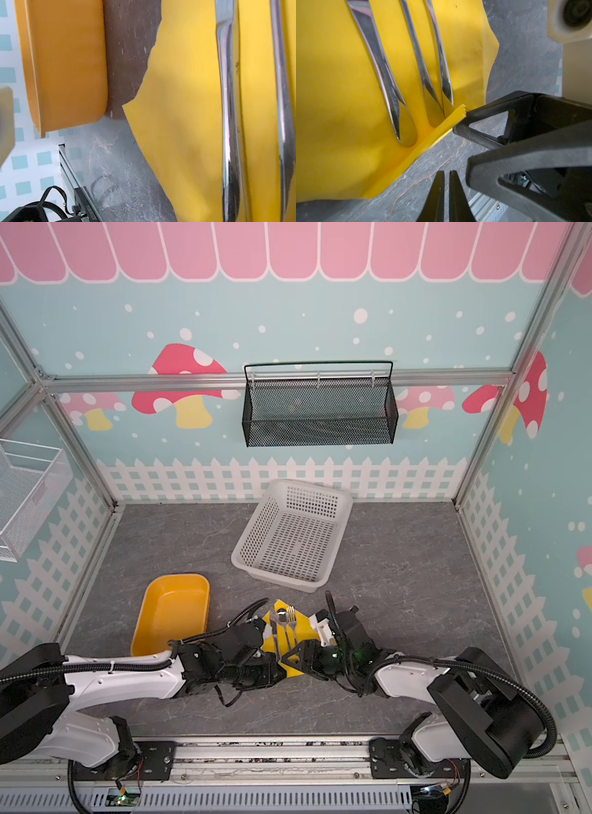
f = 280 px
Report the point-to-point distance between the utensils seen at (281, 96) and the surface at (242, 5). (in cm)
4.1 cm.
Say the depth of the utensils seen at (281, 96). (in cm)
9.7 cm.
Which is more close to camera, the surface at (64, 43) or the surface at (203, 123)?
The surface at (203, 123).
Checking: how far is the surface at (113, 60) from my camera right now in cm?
27.8 cm.
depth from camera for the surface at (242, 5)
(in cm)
11.6 cm.
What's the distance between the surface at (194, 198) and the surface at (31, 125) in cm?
59.5 cm.
